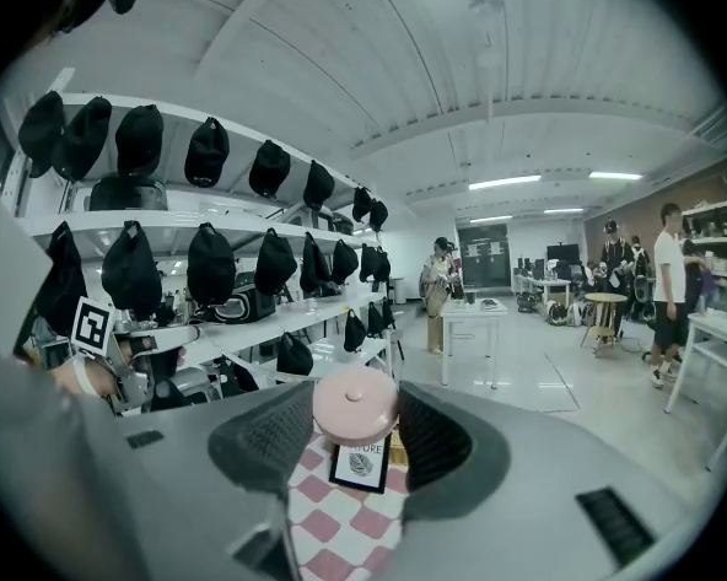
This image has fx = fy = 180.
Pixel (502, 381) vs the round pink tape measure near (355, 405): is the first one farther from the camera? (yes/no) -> Yes.
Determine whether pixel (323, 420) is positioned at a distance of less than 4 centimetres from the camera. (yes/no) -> No.
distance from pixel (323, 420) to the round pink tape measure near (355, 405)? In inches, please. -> Somewhere around 0.8 inches.
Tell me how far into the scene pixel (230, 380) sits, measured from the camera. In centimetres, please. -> Looks like 47.3 centimetres.
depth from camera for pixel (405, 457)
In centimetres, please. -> Looks like 39.2 centimetres.
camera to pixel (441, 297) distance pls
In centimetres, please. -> Pixel (441, 297) sits about 229.6 centimetres away.
